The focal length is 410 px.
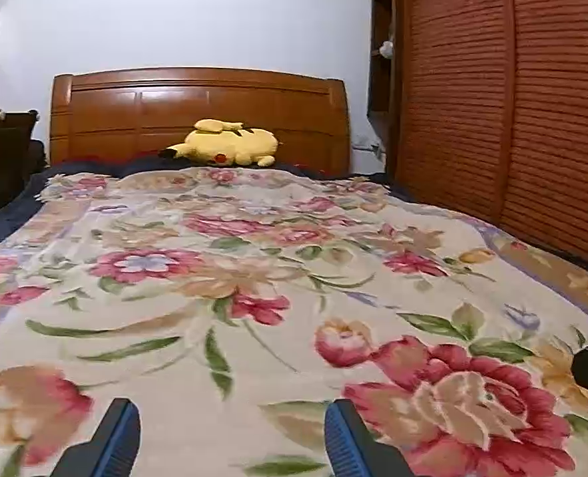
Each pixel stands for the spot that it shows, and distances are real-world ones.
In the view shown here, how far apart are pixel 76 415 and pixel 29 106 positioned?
76.11 inches

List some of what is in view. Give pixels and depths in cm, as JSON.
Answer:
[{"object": "floral blanket", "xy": [272, 287], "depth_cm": 65.7}]

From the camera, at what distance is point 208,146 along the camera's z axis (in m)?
1.683

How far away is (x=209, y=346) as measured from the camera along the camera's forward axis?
0.464 m

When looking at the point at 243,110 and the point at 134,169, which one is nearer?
the point at 134,169

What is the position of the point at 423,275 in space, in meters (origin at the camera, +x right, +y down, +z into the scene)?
(0.252, 0.064, 0.763)

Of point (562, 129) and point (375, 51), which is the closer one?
point (562, 129)

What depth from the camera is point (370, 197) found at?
4.923 feet

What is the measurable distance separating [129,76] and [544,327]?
6.279ft

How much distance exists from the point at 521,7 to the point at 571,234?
718mm

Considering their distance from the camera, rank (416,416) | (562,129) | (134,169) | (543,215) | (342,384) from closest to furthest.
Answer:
(416,416), (342,384), (562,129), (543,215), (134,169)

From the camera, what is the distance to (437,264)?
831 millimetres

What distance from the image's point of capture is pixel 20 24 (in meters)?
1.522

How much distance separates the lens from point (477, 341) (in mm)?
531

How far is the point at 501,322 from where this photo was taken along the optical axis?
586 millimetres

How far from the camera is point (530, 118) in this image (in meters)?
1.067

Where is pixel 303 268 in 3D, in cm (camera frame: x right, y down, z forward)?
(1.7, 5.5, 75.2)

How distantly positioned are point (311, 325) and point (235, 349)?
12.4 centimetres
